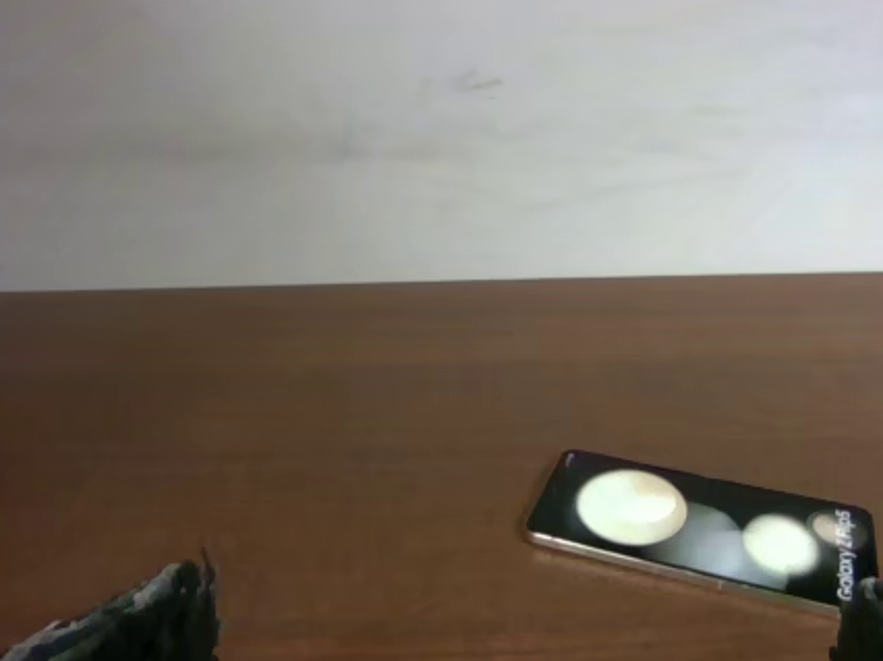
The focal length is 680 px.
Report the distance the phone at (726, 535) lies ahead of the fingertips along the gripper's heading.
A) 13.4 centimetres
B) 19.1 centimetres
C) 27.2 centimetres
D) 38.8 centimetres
B) 19.1 centimetres

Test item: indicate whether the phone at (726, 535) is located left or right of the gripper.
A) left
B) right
B) right

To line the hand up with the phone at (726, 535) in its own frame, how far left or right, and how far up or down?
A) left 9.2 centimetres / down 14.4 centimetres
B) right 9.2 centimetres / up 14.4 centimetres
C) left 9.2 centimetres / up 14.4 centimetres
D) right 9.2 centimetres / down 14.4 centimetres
D) right 9.2 centimetres / down 14.4 centimetres

